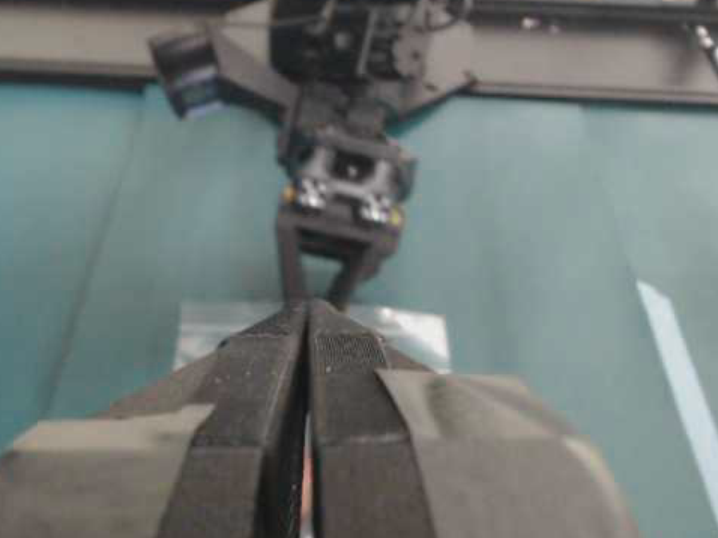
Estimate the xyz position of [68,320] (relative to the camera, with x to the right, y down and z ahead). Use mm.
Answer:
(-165, 29, 538)

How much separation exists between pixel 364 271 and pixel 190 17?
47.1 cm

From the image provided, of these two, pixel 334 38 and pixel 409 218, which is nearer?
pixel 334 38

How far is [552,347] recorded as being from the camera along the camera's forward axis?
1.758 feet

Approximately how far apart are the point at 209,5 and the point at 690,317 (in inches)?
20.91

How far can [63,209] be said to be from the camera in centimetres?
62.1

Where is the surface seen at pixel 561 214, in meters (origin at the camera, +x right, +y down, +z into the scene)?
(0.134, -0.036, 0.638)

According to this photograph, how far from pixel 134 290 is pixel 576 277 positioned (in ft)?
0.870

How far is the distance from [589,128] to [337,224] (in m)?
0.335

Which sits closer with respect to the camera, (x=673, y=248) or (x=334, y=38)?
(x=334, y=38)

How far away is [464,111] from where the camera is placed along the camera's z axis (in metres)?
0.736

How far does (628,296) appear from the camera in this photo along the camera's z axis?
22.62 inches

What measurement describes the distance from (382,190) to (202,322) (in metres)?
0.137

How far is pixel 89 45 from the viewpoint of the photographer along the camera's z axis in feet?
2.634

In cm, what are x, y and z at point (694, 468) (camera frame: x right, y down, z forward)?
(16.5, 9.8, 47.4)

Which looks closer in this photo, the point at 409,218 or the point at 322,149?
the point at 322,149

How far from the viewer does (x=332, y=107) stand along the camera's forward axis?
50.0 cm

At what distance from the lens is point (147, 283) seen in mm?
561

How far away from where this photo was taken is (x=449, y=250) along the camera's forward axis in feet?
1.973

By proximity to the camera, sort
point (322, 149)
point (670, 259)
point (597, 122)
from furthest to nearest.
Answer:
1. point (597, 122)
2. point (670, 259)
3. point (322, 149)

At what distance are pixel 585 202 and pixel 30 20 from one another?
1.670 feet

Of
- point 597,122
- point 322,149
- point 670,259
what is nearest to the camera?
point 322,149

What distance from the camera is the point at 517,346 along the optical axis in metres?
0.536
